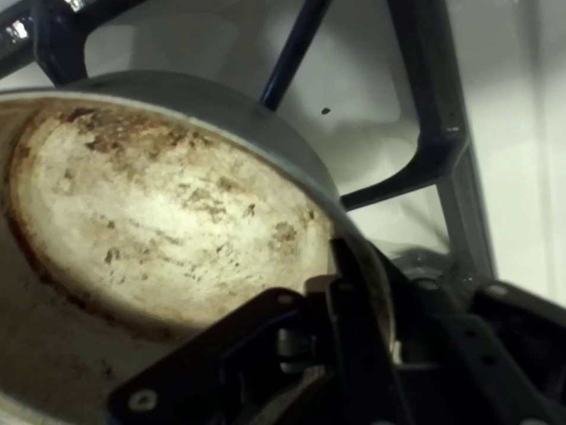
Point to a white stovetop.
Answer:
[511,153]

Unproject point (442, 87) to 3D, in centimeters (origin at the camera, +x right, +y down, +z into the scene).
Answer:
(6.4, -5.0, 17.4)

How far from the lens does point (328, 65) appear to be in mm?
192

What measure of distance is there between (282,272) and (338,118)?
8.0 centimetres

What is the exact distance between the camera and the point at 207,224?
0.17 m

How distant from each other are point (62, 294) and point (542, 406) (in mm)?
188

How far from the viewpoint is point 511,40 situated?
0.16 metres

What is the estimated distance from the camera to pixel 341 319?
104 millimetres

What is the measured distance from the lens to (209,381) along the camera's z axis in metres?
0.09

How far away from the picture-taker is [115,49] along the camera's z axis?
18.3cm

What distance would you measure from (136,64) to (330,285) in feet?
0.43

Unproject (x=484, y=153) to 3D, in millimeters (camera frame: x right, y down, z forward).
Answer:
(90, -27, 196)

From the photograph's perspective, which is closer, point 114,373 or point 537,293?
point 114,373

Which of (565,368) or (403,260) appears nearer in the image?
(565,368)

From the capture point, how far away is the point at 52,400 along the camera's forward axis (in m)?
0.18

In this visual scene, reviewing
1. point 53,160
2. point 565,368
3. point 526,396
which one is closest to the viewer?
point 526,396

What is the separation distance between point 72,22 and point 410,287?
0.486 ft

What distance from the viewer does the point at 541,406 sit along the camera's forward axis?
74 millimetres
